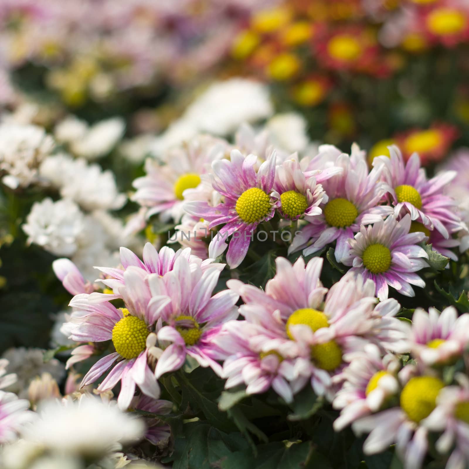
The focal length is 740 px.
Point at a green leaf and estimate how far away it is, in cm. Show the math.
Position in the image: (305, 404)
Endpoints: (290, 421), (315, 394)
Apparent size = √((315 - 290)² + (421 - 394)²) = 37 px
True size ≈ 1.3 cm
Depth = focal length × true size / apparent size = 740 × 1.3 / 37 = 26.0 cm
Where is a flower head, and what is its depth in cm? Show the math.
Position in the image: (388, 255)
Endpoints: (355, 236), (424, 282)
Apparent size = √((424 - 355)² + (282 - 236)²) = 83 px
True size ≈ 3.5 cm
Depth = focal length × true size / apparent size = 740 × 3.5 / 83 = 31.2 cm
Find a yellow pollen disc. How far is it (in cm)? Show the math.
Position in the image: (420, 397)
Endpoints: (408, 417), (433, 376)
Apparent size = √((433 - 408)² + (417 - 376)²) = 48 px
True size ≈ 1.6 cm
Depth = focal length × true size / apparent size = 740 × 1.6 / 48 = 24.7 cm
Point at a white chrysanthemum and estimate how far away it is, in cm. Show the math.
Position in the image: (83, 427)
Endpoints: (25, 428), (144, 428)
Apparent size = 144 - 25 = 119 px
True size ≈ 3.9 cm
Depth = focal length × true size / apparent size = 740 × 3.9 / 119 = 24.3 cm
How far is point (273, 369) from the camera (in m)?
0.268
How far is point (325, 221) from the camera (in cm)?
32.6
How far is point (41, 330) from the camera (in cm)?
41.1
